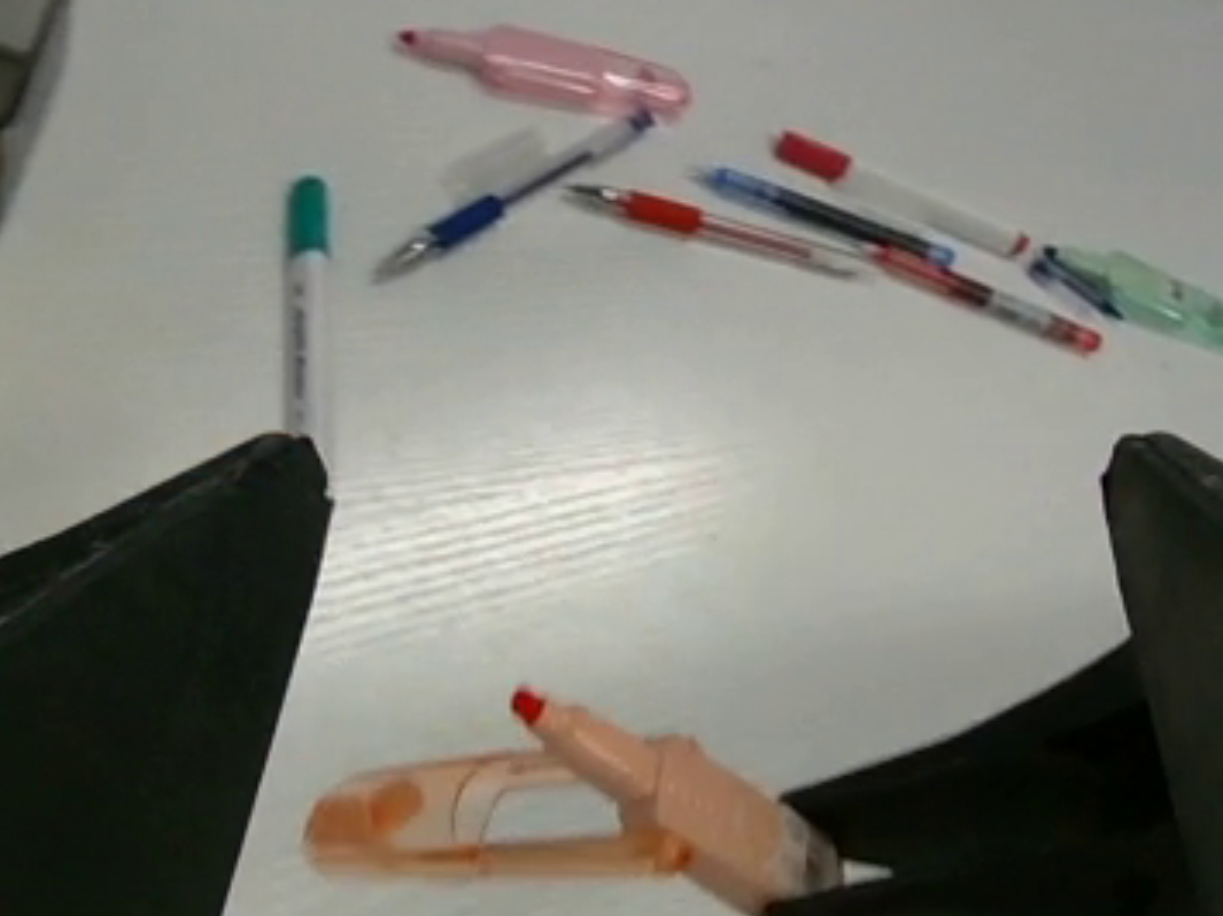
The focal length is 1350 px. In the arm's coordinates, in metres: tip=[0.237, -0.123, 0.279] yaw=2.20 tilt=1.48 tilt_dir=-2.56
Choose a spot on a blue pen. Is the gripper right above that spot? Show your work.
Blue pen: pixel (621, 136)
Spot straight below the gripper: (284, 886)
Offset right in the image ≈ 0.076 m
Offset up in the image ≈ 0.281 m
Image right, in the arm's axes = (cos(yaw), sin(yaw)) = (cos(2.20), sin(2.20)) = (-0.589, 0.808)
Image up, in the arm's axes = (-sin(yaw), cos(yaw)) = (-0.808, -0.589)
Move = offset right × image right + offset up × image up = 0.076 × (-0.589, 0.808) + 0.281 × (-0.808, -0.589) = (-0.272, -0.104) m
Goal = tip + move = (0.237, -0.123) + (-0.272, -0.104) = (-0.035, -0.227) m
Distance to move = √((-0.272)² + (-0.104)²) = 0.291 m
Lined up (within 0.02 m)? 0.291 ≥ 0.02, so no
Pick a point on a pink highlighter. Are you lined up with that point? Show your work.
Pink highlighter: pixel (528, 67)
Spot straight below the gripper: (284, 886)
Offset right in the image ≈ 0.035 m
Offset up in the image ≈ 0.295 m
Image right, in the arm's axes = (cos(yaw), sin(yaw)) = (cos(2.20), sin(2.20)) = (-0.589, 0.808)
Image up, in the arm's axes = (-sin(yaw), cos(yaw)) = (-0.808, -0.589)
Move = offset right × image right + offset up × image up = 0.035 × (-0.589, 0.808) + 0.295 × (-0.808, -0.589) = (-0.259, -0.145) m
Goal = tip + move = (0.237, -0.123) + (-0.259, -0.145) = (-0.022, -0.268) m
Distance to move = √((-0.259)² + (-0.145)²) = 0.297 m
Lined up (within 0.02 m)? 0.297 ≥ 0.02, so no
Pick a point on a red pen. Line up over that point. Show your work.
Red pen: pixel (666, 215)
Spot straight below the gripper: (284, 886)
Offset right in the image ≈ 0.095 m
Offset up in the image ≈ 0.244 m
Image right, in the arm's axes = (cos(yaw), sin(yaw)) = (cos(2.20), sin(2.20)) = (-0.589, 0.808)
Image up, in the arm's axes = (-sin(yaw), cos(yaw)) = (-0.808, -0.589)
Move = offset right × image right + offset up × image up = 0.095 × (-0.589, 0.808) + 0.244 × (-0.808, -0.589) = (-0.253, -0.067) m
Goal = tip + move = (0.237, -0.123) + (-0.253, -0.067) = (-0.016, -0.190) m
Distance to move = √((-0.253)² + (-0.067)²) = 0.262 m
Lined up before the move (within 0.02 m)? 0.262 ≥ 0.02, so no
